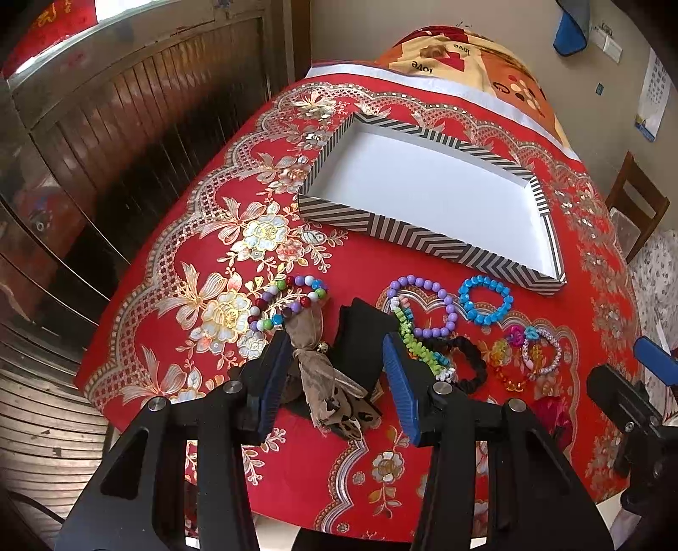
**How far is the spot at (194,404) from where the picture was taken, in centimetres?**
The estimated depth of the spot at (194,404) from the camera is 7.1 centimetres.

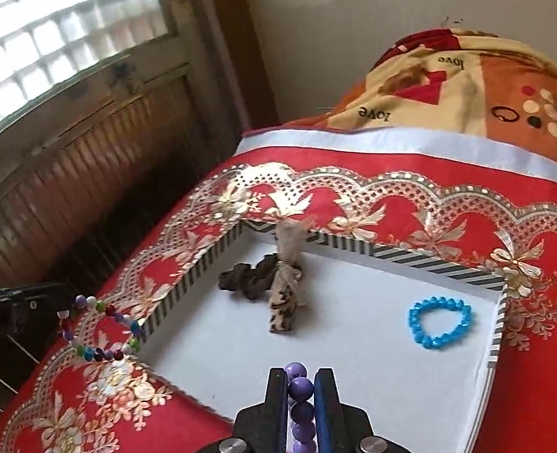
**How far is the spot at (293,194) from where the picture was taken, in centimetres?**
The estimated depth of the spot at (293,194) from the camera is 50.7 centimetres.

